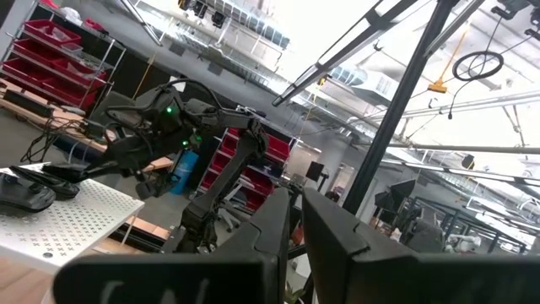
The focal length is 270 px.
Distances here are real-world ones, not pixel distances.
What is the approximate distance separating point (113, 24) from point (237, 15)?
2070 mm

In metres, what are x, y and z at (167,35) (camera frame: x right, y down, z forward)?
(-1.642, -1.863, 4.251)

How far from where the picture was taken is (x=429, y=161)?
4.333 m

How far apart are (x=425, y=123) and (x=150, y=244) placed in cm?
379.0

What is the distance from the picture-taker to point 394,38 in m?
2.749

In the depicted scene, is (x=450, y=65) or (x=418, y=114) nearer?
(x=450, y=65)

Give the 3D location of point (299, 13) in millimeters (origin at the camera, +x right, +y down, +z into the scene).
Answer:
(314, -1598, 3084)

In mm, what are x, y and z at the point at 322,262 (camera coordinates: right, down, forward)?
(15, 31, 79)

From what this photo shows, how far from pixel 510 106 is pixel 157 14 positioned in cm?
464.6

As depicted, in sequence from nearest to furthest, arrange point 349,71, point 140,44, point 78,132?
point 78,132 → point 349,71 → point 140,44

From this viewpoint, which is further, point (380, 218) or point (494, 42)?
point (380, 218)

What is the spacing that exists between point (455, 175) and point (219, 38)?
162.66 inches

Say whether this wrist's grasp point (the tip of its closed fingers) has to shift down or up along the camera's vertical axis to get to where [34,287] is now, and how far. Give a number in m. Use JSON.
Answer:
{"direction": "down", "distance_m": 0.196}

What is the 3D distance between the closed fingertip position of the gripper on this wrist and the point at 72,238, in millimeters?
400

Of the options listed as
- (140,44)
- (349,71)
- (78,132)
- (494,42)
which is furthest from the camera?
(140,44)

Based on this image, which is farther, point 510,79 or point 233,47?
point 233,47

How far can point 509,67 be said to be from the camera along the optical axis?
2535 mm

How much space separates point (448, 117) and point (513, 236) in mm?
2058

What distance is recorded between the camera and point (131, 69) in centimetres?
370.0

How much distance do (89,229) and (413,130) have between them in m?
4.438

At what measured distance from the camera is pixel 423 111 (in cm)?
353.8

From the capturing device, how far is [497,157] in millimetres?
3689

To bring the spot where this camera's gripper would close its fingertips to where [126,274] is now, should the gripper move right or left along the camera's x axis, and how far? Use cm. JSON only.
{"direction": "left", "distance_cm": 2.9}

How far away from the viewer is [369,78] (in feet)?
11.039

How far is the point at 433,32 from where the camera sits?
25.60 inches

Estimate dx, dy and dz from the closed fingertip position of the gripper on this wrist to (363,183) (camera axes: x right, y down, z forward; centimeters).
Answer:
(21.3, 5.2, 56.2)

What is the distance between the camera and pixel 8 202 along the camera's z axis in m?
0.331
